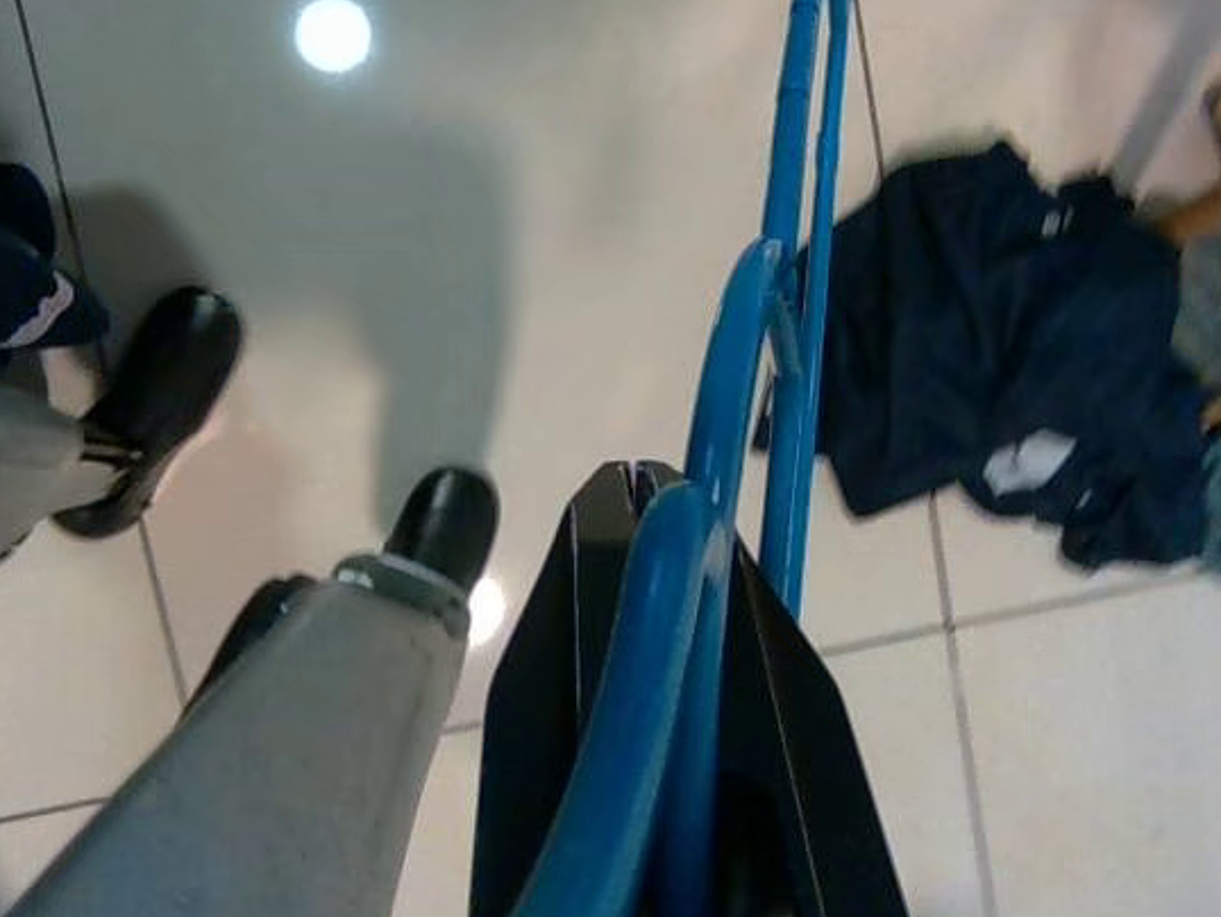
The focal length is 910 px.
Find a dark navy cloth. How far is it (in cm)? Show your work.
Pixel: (1001, 309)
Opposite edges: (1012, 148), (1012, 514)
Apparent size = 514 - 148 = 366 px
Physical size: about 26.4 cm
Depth = focal length * physical size / apparent size = 910 * 26.4 / 366 = 65.6 cm
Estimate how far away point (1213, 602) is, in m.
0.698
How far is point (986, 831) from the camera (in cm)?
71.3
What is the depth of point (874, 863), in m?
0.066
